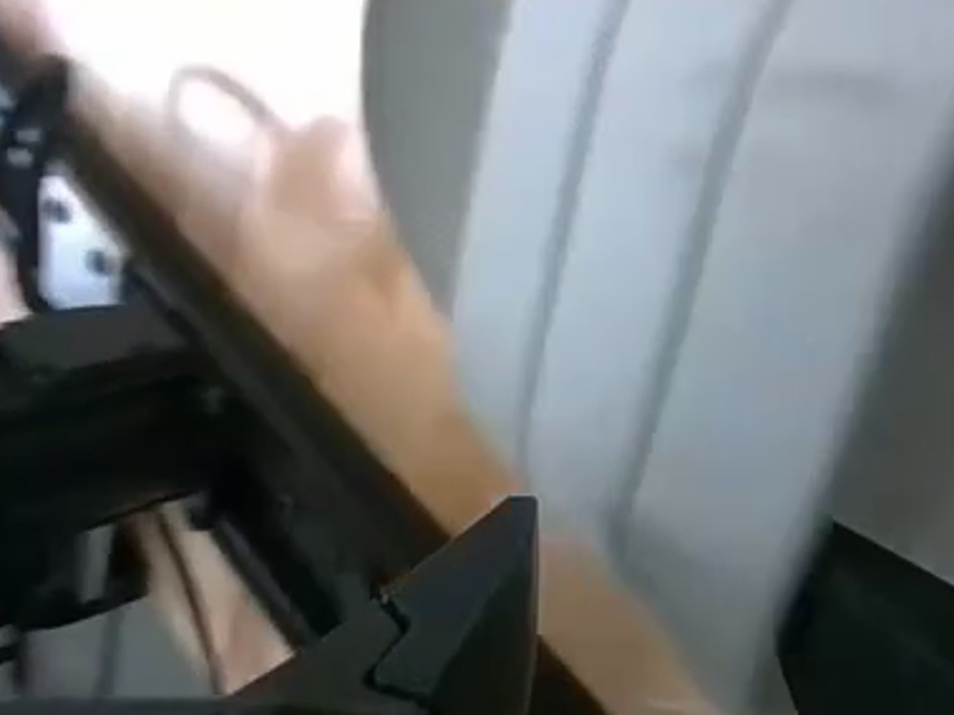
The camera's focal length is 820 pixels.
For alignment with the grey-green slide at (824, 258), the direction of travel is right.
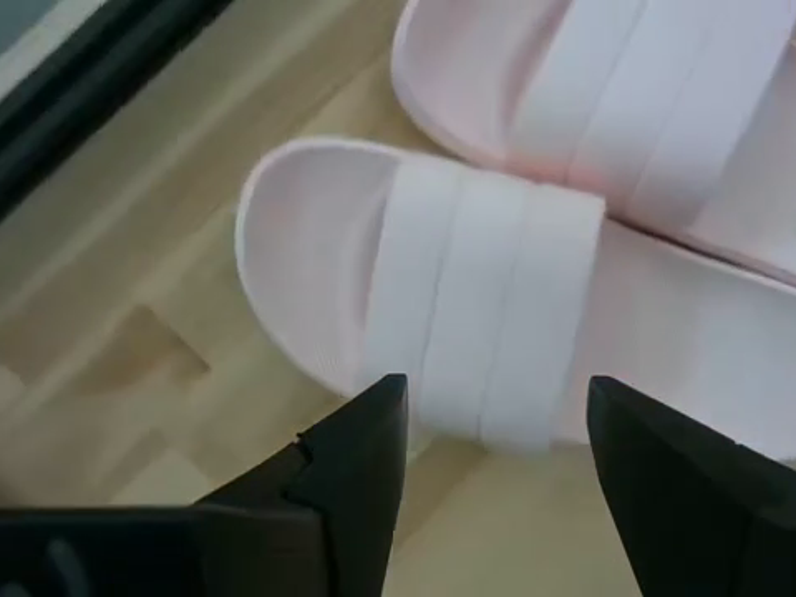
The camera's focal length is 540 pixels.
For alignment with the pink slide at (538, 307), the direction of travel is right.
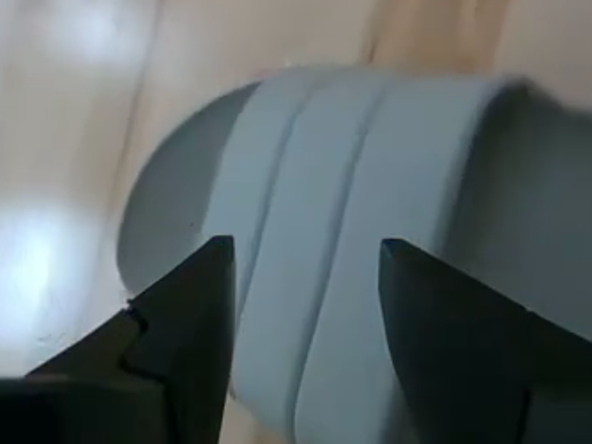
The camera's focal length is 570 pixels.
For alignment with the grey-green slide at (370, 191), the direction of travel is right.
